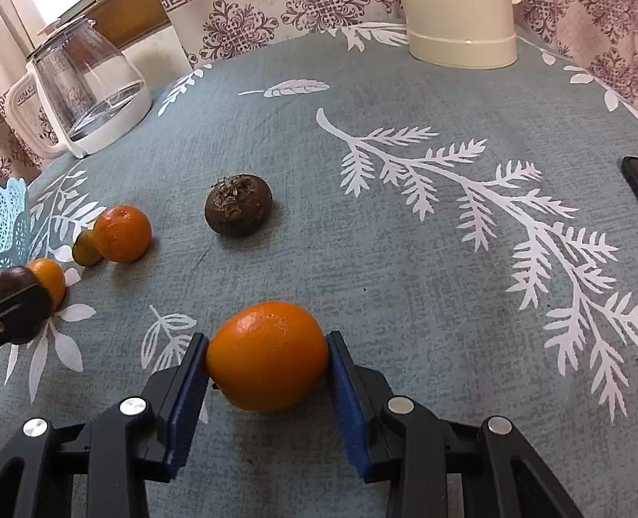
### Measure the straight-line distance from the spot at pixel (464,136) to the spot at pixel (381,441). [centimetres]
19.5cm

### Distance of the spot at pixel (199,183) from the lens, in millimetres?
238mm

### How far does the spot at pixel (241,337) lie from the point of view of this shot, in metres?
0.102m

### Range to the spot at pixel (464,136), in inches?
7.9in

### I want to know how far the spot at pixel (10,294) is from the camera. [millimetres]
121mm

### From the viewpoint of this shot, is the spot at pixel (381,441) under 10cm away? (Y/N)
Y

